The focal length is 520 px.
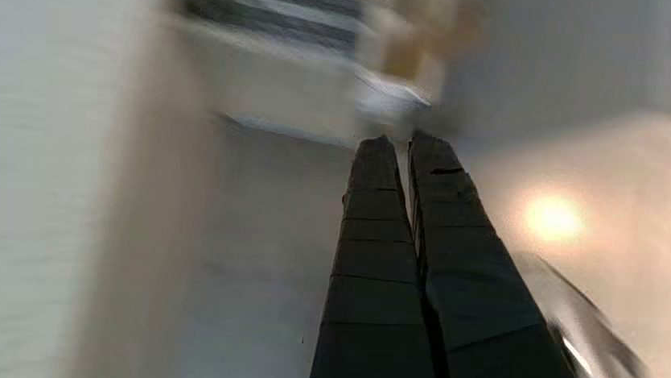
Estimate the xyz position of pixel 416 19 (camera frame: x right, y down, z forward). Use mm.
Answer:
(84, -176, 536)

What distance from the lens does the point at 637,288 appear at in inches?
45.68

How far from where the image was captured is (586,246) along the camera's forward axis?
3.807ft

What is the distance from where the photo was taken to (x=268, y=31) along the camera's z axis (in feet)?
1.814

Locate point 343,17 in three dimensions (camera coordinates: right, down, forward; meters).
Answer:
(0.010, -0.182, 0.551)

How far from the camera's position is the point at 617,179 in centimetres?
119.0

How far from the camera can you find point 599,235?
1.167 m

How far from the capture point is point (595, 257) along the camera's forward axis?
1.158 meters

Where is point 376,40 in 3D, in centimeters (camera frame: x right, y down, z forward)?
(4.2, -15.1, 53.0)

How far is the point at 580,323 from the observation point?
2.865 ft

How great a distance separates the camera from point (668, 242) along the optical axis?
46.81 inches

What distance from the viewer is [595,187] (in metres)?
1.180
